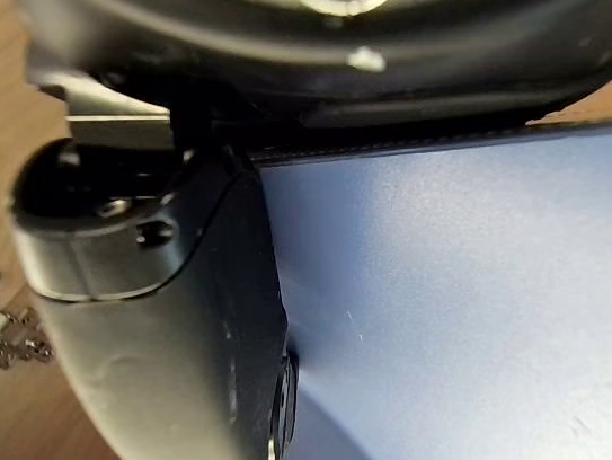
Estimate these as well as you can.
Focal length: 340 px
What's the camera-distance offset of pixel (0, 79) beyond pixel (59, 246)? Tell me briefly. by 20.7 cm
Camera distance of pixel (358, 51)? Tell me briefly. Depth: 3.9 cm.
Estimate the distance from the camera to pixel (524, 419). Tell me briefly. 6.0 cm, roughly.
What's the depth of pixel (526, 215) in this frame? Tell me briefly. Roughly 4.5 cm from the viewpoint.
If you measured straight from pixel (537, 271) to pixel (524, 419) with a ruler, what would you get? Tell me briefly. Close to 3.2 cm.
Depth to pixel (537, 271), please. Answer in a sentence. It's about 4.8 cm away.
